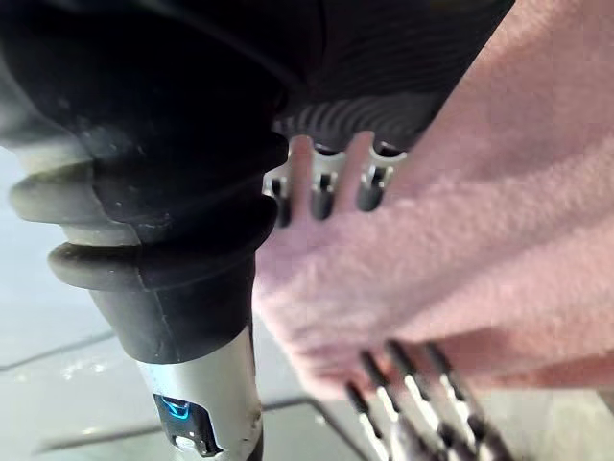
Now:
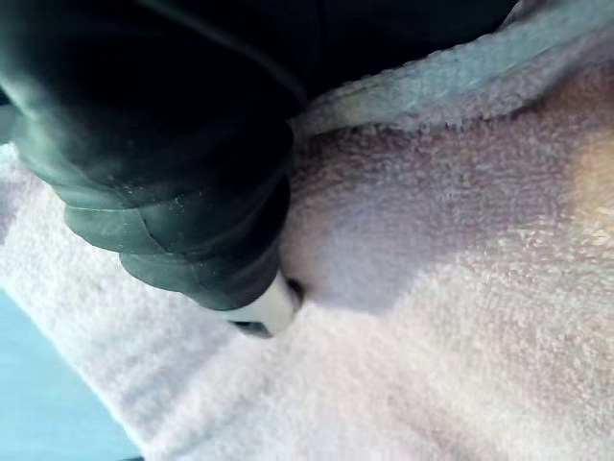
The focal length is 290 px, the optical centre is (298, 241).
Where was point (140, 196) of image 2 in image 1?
moved
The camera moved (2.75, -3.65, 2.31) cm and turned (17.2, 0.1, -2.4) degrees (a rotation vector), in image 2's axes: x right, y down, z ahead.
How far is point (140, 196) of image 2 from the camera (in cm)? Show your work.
In image 1: it moved, so can't triangulate
Estimated depth ≈ 5.9 cm
